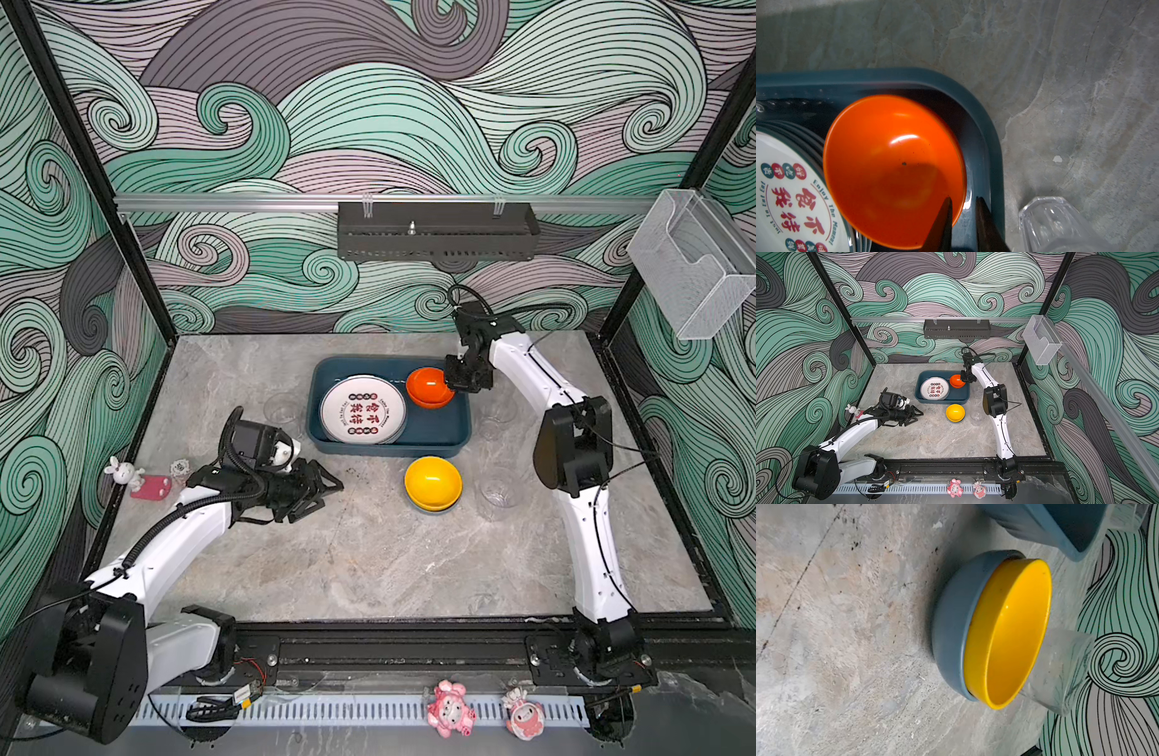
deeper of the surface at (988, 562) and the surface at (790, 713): the surface at (988, 562)
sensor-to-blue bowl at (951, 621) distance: 9.8 inches
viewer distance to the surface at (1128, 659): 29.7 inches
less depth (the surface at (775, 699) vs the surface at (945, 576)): the surface at (775, 699)
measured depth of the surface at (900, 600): 9.3 inches
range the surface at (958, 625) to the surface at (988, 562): 1.9 inches
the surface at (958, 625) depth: 9.6 inches
